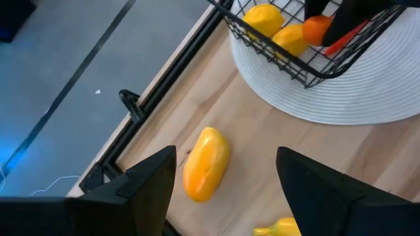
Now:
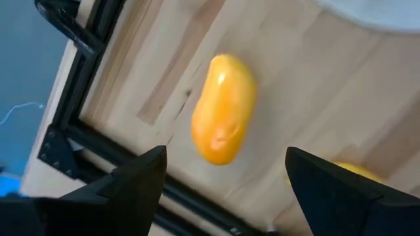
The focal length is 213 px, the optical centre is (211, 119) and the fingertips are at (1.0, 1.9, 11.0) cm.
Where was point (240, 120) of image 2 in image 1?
[214, 167]
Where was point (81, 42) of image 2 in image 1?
[134, 113]
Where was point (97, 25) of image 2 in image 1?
[145, 106]
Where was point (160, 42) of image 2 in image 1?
[177, 119]
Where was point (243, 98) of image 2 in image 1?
[217, 154]
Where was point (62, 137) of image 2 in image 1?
[101, 172]
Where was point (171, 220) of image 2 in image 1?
out of view
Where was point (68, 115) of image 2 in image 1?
[110, 157]
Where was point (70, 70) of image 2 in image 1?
[122, 129]
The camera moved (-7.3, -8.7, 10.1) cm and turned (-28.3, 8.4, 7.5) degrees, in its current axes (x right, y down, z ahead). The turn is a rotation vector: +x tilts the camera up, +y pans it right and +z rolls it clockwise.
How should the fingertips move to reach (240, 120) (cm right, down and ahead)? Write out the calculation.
Match in image 1: (214, 167)
Lens distortion: small
With the camera's turn undone = (214, 167) rotated by (28.3, -8.4, -7.5) degrees = (181, 61)
Parallax in x = 181 - 240 = -59 px
Pixels from centre = 181 - 211 = -30 px
Depth = (focal length * move right - pixels from centre * move ahead) / parallax = (213 * (-7.3) - (-30) * 10.1) / (-59) = (-1554.9 - (-303)) / (-59) = -1251.9 / (-59) = 21.2 cm
Right of the camera = (x - centre x) * depth / focal length = (240 - 211) * 21.2 / 213 = 2.9 cm
Down from the camera = (y - centre y) * depth / focal length = (120 - 119) * 21.2 / 213 = 0.1 cm
From the fingertips = (right, down, depth) - fingertips = (2.9, 0.1, 21.2) - (1.0, 1.9, 11.0) = (1.9, -1.8, 10.2) cm
Between the fingers? no
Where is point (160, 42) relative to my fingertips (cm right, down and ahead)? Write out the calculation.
Match in image 1: (177, 119)
Lens distortion: small
With the camera's turn undone = (177, 119) rotated by (28.3, -8.4, -7.5) degrees = (129, 10)
Parallax in y = 10 - 42 = -32 px
Pixels from centre = 10 - 119 = -109 px
Depth = (focal length * move down - pixels from centre * move ahead) / parallax = (213 * (-8.7) - (-109) * 10.1) / (-32) = (-1853.1 - (-1100.9)) / (-32) = -752.2 / (-32) = 23.5 cm
Right of the camera = (x - centre x) * depth / focal length = (160 - 211) * 23.5 / 213 = -5.6 cm
Down from the camera = (y - centre y) * depth / focal length = (42 - 119) * 23.5 / 213 = -8.5 cm
From the fingertips = (right, down, depth) - fingertips = (-5.6, -8.5, 23.5) - (1.0, 1.9, 11.0) = (-6.6, -10.4, 12.5) cm
Between the fingers? no
